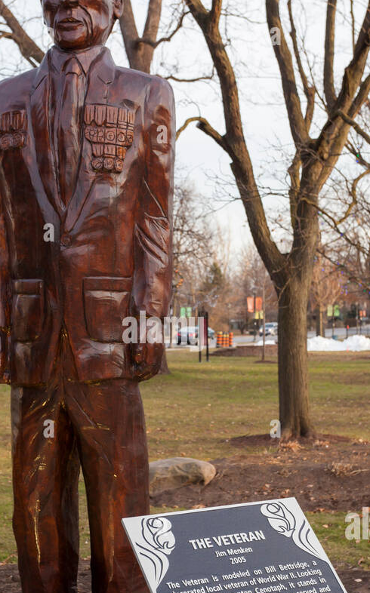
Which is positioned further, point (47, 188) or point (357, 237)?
point (357, 237)

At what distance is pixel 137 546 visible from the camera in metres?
2.81

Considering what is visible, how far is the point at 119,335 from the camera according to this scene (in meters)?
3.62

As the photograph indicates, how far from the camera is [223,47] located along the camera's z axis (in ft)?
41.5

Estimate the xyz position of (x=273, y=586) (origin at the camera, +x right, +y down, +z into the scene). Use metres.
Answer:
(0.28, 0.91, 2.85)

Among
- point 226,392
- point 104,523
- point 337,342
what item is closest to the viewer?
point 104,523

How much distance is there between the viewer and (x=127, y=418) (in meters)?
3.67

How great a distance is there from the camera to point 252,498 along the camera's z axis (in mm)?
9118

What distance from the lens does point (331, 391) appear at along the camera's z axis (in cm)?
2153

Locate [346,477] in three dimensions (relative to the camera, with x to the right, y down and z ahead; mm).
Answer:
(1710, 1915, 9644)

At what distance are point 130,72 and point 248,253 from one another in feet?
225

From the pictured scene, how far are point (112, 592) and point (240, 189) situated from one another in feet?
31.3

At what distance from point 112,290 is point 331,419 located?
525 inches

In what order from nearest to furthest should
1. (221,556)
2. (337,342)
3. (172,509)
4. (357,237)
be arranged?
(221,556) < (172,509) < (357,237) < (337,342)

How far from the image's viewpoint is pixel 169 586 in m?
2.74

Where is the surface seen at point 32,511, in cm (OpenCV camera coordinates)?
(-62, 87, 366)

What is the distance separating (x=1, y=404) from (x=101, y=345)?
15.9 meters

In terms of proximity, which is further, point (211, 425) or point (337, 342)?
point (337, 342)

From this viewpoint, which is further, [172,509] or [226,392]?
[226,392]

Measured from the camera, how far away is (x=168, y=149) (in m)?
3.84

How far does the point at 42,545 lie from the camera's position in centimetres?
366

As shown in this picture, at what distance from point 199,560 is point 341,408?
15.6 meters

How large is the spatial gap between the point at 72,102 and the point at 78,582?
400cm
